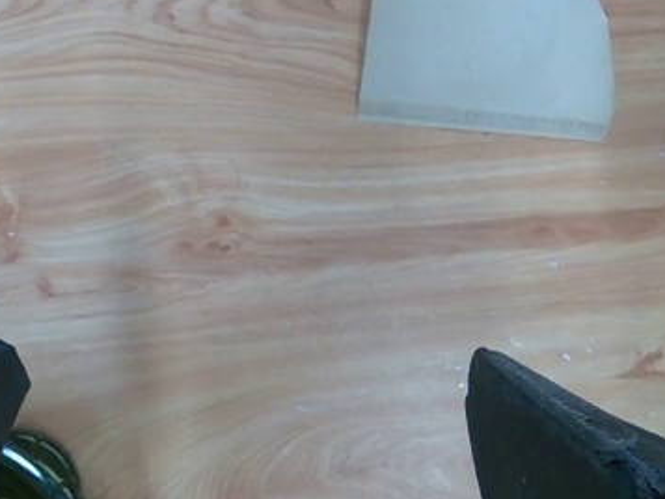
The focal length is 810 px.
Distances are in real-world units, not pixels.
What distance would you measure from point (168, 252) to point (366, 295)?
0.281 ft

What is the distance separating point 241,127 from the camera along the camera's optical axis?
0.346m

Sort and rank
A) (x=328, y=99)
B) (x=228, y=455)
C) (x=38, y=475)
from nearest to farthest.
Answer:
1. (x=38, y=475)
2. (x=228, y=455)
3. (x=328, y=99)

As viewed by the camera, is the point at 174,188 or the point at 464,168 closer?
the point at 174,188

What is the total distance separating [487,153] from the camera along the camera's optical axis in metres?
0.366

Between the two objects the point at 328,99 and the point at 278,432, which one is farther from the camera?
the point at 328,99

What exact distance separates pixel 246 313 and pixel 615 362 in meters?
0.163

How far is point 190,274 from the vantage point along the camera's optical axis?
333 millimetres

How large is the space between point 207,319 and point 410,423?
0.096m

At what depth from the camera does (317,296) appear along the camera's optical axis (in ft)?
1.123

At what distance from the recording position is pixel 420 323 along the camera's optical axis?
13.77 inches

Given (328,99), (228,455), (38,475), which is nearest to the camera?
(38,475)

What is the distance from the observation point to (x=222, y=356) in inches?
13.03

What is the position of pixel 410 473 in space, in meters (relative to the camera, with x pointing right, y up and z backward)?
(0.032, -0.094, -0.340)

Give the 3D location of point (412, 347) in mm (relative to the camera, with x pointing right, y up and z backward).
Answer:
(33, -42, -348)

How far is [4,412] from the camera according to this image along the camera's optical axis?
5.56 inches

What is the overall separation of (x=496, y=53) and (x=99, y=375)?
0.219 metres

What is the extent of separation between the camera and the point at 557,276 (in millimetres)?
365

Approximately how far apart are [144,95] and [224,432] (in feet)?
0.479

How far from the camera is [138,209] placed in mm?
332

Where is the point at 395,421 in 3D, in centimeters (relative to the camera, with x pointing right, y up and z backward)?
(2.5, -7.3, -34.2)

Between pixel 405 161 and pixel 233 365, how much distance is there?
0.380 feet
